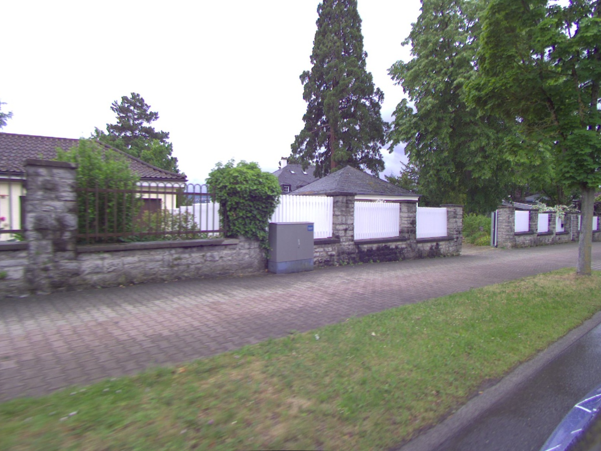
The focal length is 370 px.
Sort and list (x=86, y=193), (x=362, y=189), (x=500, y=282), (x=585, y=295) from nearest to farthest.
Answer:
(x=86, y=193), (x=585, y=295), (x=500, y=282), (x=362, y=189)

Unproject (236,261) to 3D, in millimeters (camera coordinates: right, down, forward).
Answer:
(-1349, 734, 7841)

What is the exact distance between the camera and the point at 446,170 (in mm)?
28795

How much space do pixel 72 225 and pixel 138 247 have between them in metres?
1.23

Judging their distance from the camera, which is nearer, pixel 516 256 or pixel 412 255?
pixel 412 255

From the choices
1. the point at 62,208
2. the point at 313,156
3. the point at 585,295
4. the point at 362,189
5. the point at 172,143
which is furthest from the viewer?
the point at 172,143

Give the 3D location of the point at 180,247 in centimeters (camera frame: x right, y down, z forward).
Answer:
(-229, 41, 701)

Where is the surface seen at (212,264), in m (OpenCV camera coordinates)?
(-1.79, 0.75, 7.47)

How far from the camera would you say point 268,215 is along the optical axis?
8.20 metres

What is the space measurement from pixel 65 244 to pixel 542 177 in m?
29.7

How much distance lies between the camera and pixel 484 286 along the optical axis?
7.48 meters

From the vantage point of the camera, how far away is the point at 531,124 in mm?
10178

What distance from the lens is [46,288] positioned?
557cm

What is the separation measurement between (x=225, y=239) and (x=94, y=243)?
2.39 meters

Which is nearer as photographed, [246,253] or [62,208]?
[62,208]

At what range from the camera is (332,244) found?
9854 mm

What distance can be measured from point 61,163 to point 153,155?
126ft

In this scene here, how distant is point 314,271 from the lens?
853 cm

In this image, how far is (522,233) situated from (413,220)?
32.9 feet

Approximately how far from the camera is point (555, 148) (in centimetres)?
973

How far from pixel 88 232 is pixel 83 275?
0.73 meters

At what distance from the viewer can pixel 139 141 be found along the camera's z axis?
45.6 metres

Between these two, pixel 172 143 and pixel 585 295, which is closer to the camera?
pixel 585 295
